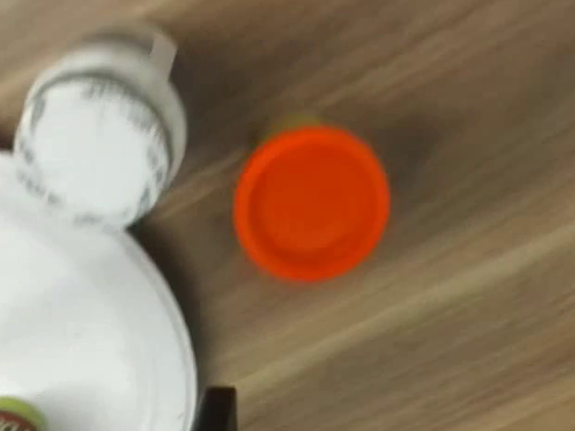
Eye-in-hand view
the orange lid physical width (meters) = 0.050
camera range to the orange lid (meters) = 0.221
